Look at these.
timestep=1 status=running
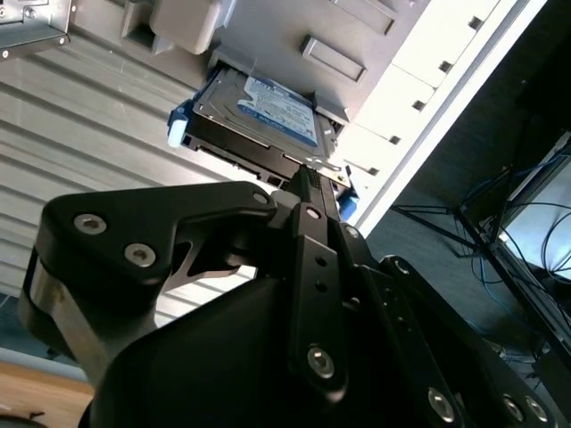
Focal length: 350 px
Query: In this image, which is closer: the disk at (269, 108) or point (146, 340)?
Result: Closer: point (146, 340)
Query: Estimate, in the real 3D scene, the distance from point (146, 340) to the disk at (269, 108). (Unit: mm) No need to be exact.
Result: About 206 mm.
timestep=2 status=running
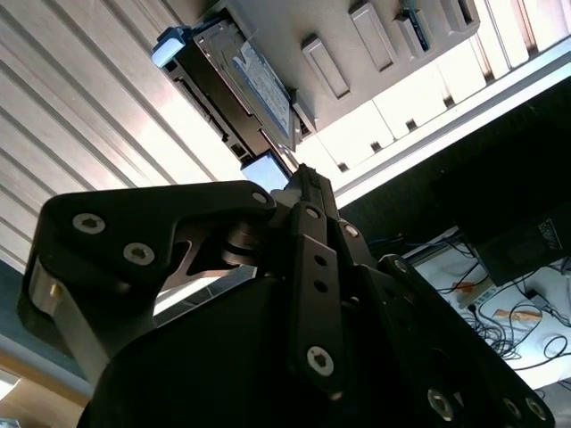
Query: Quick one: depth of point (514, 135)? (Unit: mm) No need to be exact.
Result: The camera is 1186 mm from point (514, 135).
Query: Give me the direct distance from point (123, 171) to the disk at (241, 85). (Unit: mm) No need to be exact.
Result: About 237 mm apart.
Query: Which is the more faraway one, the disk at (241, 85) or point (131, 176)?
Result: I think point (131, 176).
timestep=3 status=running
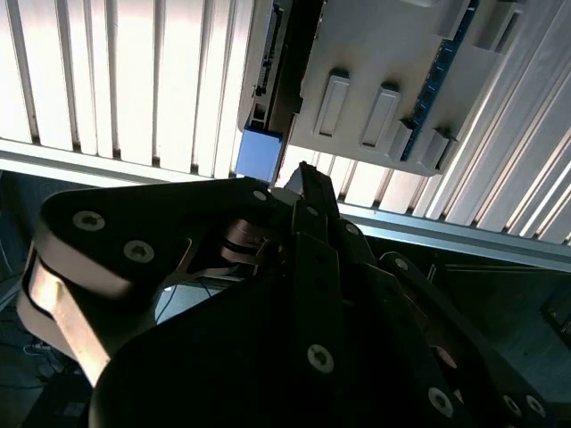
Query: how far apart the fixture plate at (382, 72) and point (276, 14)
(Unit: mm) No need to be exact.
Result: I get 177 mm.
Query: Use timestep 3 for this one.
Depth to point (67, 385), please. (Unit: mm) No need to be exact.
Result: It's roughly 1649 mm from the lens.
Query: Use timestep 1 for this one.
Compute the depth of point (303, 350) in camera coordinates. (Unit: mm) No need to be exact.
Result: Close to 65 mm.
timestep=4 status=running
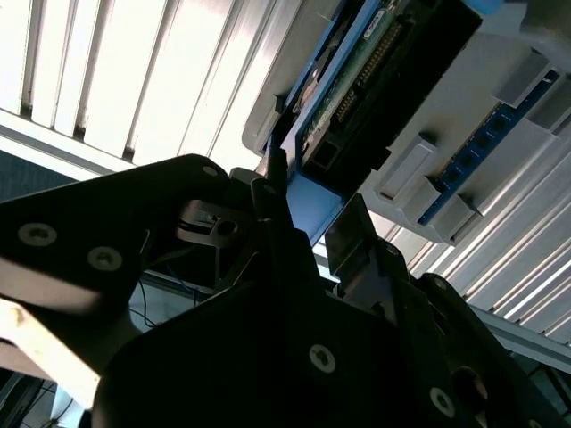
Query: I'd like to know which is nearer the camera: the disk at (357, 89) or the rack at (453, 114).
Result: Going with the disk.
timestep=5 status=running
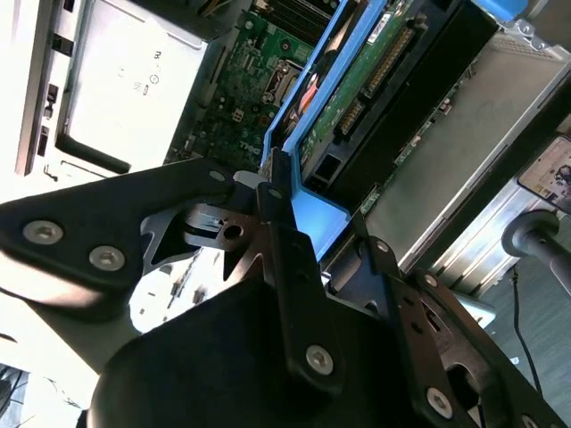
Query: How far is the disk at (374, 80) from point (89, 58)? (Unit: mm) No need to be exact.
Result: About 222 mm apart.
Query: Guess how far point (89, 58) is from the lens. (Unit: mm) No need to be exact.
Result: Approximately 245 mm.
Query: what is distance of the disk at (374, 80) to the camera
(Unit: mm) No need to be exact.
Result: Close to 114 mm.
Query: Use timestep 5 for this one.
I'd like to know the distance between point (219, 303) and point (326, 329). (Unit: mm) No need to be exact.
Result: My estimate is 22 mm.
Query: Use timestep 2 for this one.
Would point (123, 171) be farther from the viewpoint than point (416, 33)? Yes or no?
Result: yes
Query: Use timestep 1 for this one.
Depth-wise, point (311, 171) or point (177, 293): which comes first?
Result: That would be point (311, 171).
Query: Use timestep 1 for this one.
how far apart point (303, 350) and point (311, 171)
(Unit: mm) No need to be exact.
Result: I get 101 mm.
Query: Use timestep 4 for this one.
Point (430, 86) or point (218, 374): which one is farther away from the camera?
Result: Farther: point (430, 86)
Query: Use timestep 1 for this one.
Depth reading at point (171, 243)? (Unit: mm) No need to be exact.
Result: 80 mm.
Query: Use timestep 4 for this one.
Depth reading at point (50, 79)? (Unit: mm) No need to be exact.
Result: 256 mm from the camera.
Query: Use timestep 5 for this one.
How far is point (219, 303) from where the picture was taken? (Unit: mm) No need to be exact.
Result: Approximately 73 mm.
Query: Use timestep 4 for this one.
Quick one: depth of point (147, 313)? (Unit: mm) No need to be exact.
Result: Point (147, 313) sits about 1333 mm away.
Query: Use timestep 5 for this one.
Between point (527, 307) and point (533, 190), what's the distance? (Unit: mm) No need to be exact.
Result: Close to 1671 mm.
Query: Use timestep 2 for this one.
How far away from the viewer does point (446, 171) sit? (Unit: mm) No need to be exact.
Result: Estimated at 1259 mm.
